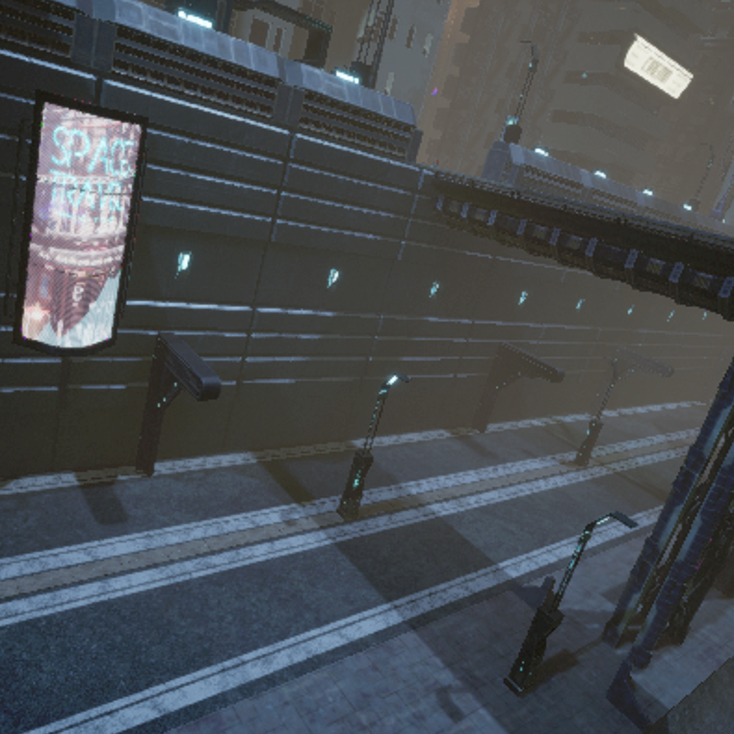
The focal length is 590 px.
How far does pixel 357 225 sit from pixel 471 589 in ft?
42.9

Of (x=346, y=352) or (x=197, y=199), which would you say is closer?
(x=197, y=199)

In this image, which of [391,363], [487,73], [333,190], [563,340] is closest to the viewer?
[333,190]

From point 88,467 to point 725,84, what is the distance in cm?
6646

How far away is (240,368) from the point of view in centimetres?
2161

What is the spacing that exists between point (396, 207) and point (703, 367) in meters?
38.4

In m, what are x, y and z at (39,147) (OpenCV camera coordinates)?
(-8.15, -5.46, 14.23)

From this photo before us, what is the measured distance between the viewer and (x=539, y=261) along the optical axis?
29.9 meters

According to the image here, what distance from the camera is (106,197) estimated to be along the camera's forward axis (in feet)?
52.8

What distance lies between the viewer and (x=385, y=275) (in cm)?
2413

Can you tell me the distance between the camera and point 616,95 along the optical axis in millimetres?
47139

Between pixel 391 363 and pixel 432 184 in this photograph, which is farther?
pixel 391 363

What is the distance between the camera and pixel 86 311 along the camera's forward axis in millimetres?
17053

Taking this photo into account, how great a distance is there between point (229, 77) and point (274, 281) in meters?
6.74

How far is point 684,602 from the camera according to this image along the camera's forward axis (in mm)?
18171

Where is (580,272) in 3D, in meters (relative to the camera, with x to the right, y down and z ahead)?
(11.52, -5.21, 32.65)

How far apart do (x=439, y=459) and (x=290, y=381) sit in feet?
27.6

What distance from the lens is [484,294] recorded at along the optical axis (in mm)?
28568

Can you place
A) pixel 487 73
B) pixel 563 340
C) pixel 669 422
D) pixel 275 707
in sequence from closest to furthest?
pixel 275 707 < pixel 563 340 < pixel 669 422 < pixel 487 73

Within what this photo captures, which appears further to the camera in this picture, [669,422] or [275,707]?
[669,422]

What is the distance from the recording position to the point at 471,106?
5231 centimetres

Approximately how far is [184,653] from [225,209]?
497 inches

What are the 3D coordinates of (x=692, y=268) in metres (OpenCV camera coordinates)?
(9.02, -2.78, 16.90)
